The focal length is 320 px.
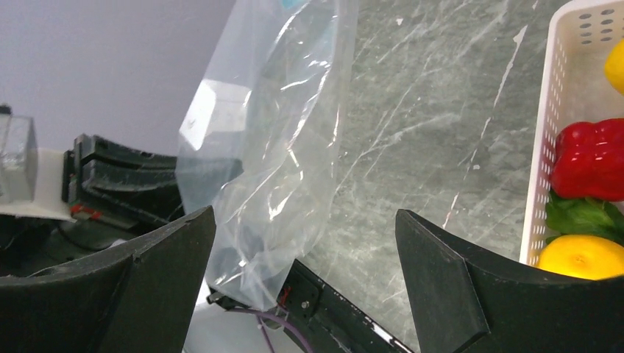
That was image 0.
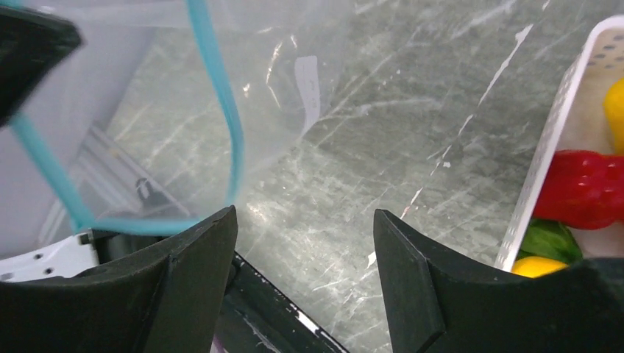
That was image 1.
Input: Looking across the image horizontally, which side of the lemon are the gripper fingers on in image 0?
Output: Left.
